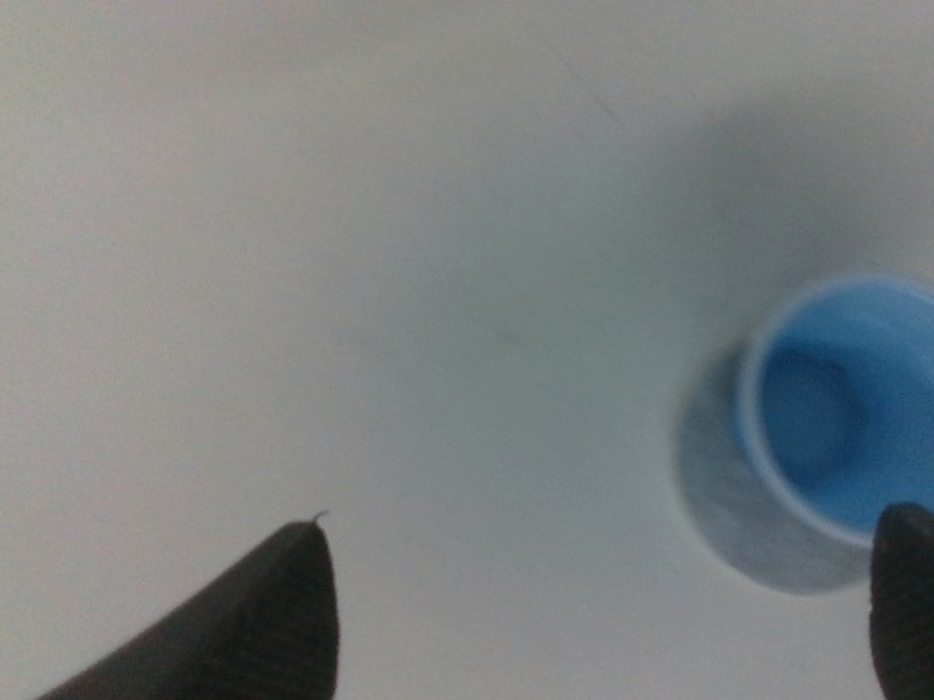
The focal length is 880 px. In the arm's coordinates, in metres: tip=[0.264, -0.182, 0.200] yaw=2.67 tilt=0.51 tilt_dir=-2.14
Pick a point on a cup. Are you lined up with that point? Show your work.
Cup: at (874, 428)
Spot straight below the gripper: (571, 504)
Error right in the image ≈ 0.096 m
Error up in the image ≈ 0.021 m
Image right, in the arm's axes = (cos(yaw), sin(yaw)) = (cos(2.67), sin(2.67)) = (-0.891, 0.454)
Image up, in the arm's axes = (-sin(yaw), cos(yaw)) = (-0.454, -0.891)
Move = error right × image right + error up × image up = 0.096 × (-0.891, 0.454) + 0.021 × (-0.454, -0.891) = (-0.095, 0.025) m
Goal = tip + move = (0.264, -0.182) + (-0.095, 0.025) = (0.169, -0.157) m
Distance to move = √((-0.095)² + 0.025²) = 0.098 m
Lined up (within 0.02 m)? 0.098 ≥ 0.02, so no
